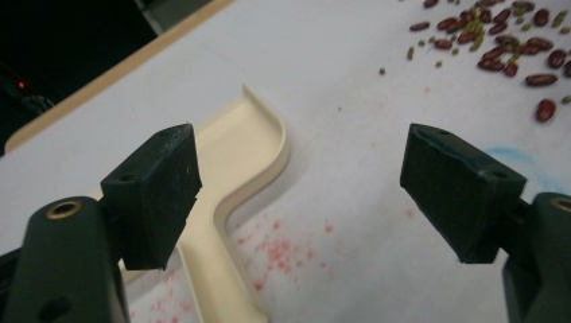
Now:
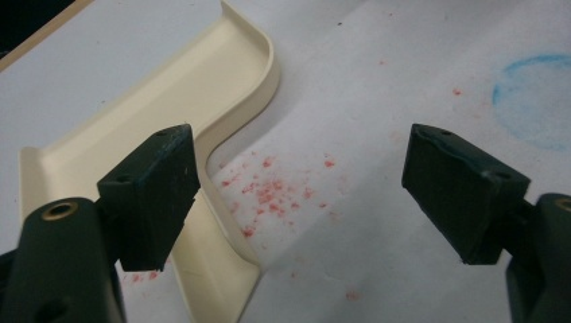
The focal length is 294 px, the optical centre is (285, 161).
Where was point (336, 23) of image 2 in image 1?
[336, 109]
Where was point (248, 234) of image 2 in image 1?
[259, 288]
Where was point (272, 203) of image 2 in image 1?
[280, 261]
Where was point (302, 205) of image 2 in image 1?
[305, 263]
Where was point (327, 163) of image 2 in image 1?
[327, 228]
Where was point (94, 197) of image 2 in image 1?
hidden
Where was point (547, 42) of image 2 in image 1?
[501, 137]
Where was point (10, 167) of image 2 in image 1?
hidden
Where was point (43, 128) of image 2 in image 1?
[81, 182]
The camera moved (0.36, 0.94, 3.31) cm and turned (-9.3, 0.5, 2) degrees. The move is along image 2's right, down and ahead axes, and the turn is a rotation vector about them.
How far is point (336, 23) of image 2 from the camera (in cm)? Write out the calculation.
Same point in image 1: (336, 109)
Lens distortion: small
Without the rotation = (336, 109) rotated by (9.3, -0.5, -2) degrees = (333, 56)
Shift in y = 56 - 23 = 33 px
Pixels from centre = 56 - 161 = -105 px
Depth = (focal length × move down - pixels from centre × move ahead) / shift = (294 × 0.94 - (-105) × 3.31) / 33 = (276.36 - (-347.55)) / 33 = 623.91 / 33 = 18.9 cm
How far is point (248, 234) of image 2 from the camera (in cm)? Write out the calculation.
Same point in image 1: (259, 288)
Lens distortion: small
Without the rotation = (259, 288) rotated by (9.3, -0.5, -2) degrees = (261, 236)
Shift in x = 261 - 248 = 13 px
Pixels from centre = 261 - 285 = -24 px
Depth = (focal length × move right - pixels from centre × move ahead) / shift = (294 × 0.36 - (-24) × 3.31) / 13 = (105.84 - (-79.44)) / 13 = 185.28 / 13 = 14.3 cm
